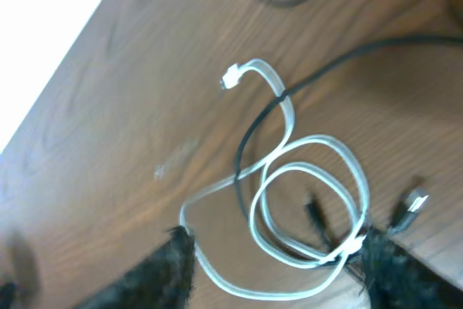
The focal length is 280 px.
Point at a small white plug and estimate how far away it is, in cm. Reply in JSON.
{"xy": [229, 81], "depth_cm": 28.5}
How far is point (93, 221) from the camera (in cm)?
40.8
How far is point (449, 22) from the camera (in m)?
0.19
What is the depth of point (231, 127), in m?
0.28
